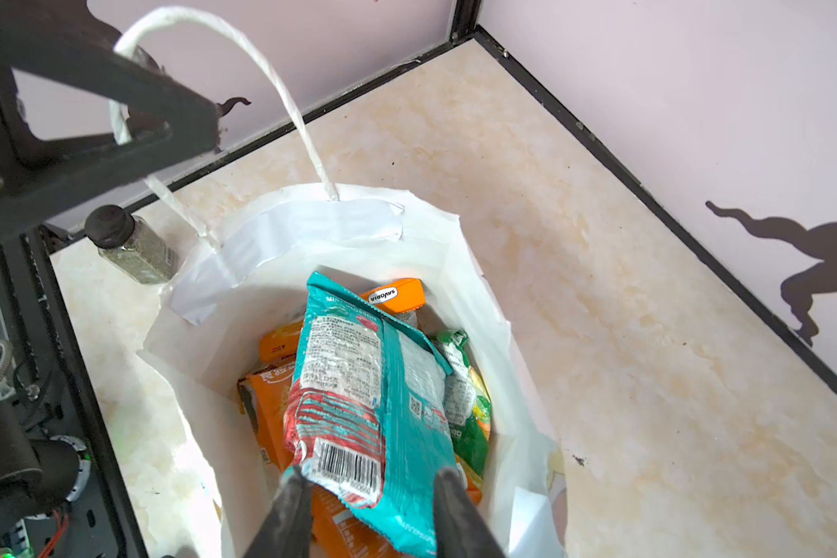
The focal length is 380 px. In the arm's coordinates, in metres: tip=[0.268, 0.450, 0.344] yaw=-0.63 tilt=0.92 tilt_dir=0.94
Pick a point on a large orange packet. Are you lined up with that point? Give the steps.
Large orange packet: pixel (357, 549)
Going straight down, the gripper lands at: (363, 482)
Offset right in the picture: about -0.003 m
Offset up in the picture: about -0.030 m
Picture right, in the arm's axes = (cos(yaw), sin(yaw)) = (cos(-0.63), sin(-0.63)) = (0.808, -0.589)
Picture up, in the arm's axes = (-sin(yaw), cos(yaw)) = (0.589, 0.808)
Move = offset right * picture right + offset up * picture up = -0.003 * (0.808, -0.589) + (-0.030) * (0.589, 0.808) = (-0.020, -0.022) m
New position = tip + move = (0.268, 0.450) + (-0.020, -0.022) = (0.248, 0.428) m
Length of the move = sqrt((-0.020)^2 + (-0.022)^2) = 0.030 m
Lined up (within 0.02 m)? 0.030 >= 0.02, so no
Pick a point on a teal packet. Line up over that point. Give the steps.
Teal packet: pixel (368, 437)
Going straight down, the gripper lands at: (363, 482)
Offset right in the picture: about 0.003 m
Offset up in the picture: about 0.020 m
Picture right, in the arm's axes = (cos(yaw), sin(yaw)) = (cos(-0.63), sin(-0.63)) = (0.808, -0.589)
Picture up, in the arm's axes = (-sin(yaw), cos(yaw)) = (0.589, 0.808)
Move = offset right * picture right + offset up * picture up = 0.003 * (0.808, -0.589) + 0.020 * (0.589, 0.808) = (0.014, 0.014) m
New position = tip + move = (0.268, 0.450) + (0.014, 0.014) = (0.282, 0.464) m
Length of the move = sqrt(0.014^2 + 0.014^2) = 0.01980 m
Lined up before the move (within 0.02 m)? 0.01980 < 0.02, so yes
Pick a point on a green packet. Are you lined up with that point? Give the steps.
Green packet: pixel (468, 407)
Going straight down, the gripper lands at: (363, 482)
Offset right in the picture: about 0.081 m
Offset up in the picture: about 0.045 m
Picture right, in the arm's axes = (cos(yaw), sin(yaw)) = (cos(-0.63), sin(-0.63)) = (0.808, -0.589)
Picture up, in the arm's axes = (-sin(yaw), cos(yaw)) = (0.589, 0.808)
Move = offset right * picture right + offset up * picture up = 0.081 * (0.808, -0.589) + 0.045 * (0.589, 0.808) = (0.092, -0.011) m
New position = tip + move = (0.268, 0.450) + (0.092, -0.011) = (0.360, 0.439) m
Length of the move = sqrt(0.092^2 + (-0.011)^2) = 0.093 m
Lined up (within 0.02 m)? 0.093 >= 0.02, so no
